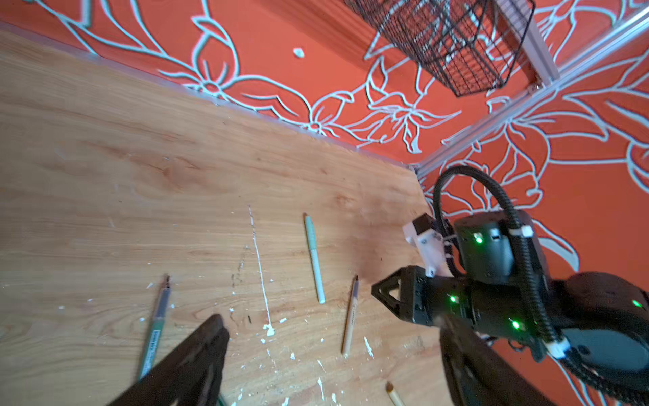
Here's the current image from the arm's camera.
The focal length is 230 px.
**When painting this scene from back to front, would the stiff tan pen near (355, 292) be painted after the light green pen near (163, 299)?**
no

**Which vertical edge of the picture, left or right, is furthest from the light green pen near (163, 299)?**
right

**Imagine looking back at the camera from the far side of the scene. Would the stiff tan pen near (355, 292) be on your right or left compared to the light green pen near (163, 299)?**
left

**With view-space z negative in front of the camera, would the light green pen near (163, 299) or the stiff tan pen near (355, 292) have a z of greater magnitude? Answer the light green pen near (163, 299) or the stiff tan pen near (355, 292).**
the stiff tan pen

